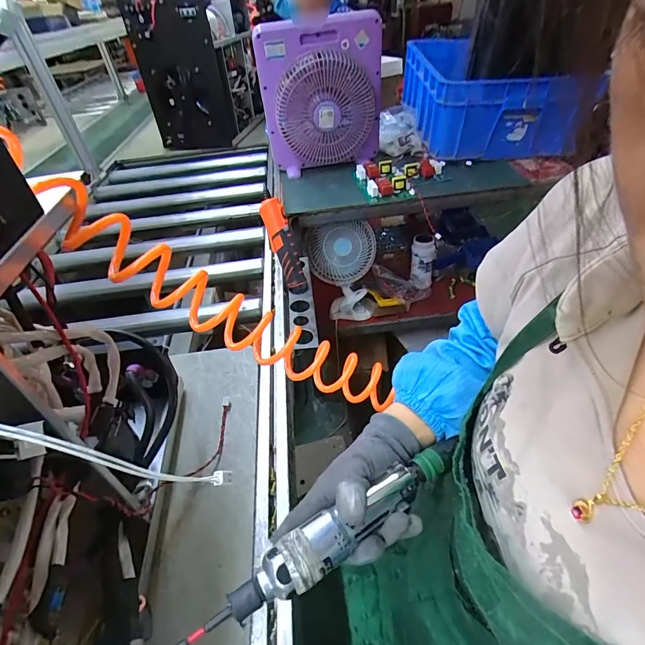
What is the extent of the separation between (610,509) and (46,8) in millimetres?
1601

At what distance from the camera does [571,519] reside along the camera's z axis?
0.206 meters

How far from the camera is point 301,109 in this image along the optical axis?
94.5cm

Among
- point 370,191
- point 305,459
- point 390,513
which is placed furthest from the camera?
point 305,459

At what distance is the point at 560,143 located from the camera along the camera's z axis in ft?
3.289

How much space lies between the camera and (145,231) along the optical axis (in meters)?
1.032

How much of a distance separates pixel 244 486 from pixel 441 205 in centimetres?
80.8

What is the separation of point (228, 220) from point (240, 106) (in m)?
0.634

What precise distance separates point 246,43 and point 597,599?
5.975 feet

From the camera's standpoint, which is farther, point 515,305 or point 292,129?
point 292,129

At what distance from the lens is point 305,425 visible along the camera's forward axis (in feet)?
4.250

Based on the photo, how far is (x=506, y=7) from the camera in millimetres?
844

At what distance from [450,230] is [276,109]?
0.809 meters

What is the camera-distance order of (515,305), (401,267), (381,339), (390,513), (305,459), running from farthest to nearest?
(401,267)
(381,339)
(305,459)
(390,513)
(515,305)

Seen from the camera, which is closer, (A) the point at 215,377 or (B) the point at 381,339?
(A) the point at 215,377

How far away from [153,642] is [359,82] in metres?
1.121

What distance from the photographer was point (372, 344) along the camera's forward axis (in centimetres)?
124.4

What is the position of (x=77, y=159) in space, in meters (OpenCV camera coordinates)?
(-0.793, -0.527, 1.226)

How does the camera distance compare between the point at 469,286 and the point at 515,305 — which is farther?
the point at 469,286

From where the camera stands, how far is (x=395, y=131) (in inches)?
45.53

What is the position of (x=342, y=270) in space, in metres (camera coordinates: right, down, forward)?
(0.058, -0.153, 1.122)

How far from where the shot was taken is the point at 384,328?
121.2cm

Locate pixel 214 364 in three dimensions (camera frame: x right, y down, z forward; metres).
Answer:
(-0.174, 0.068, 0.607)
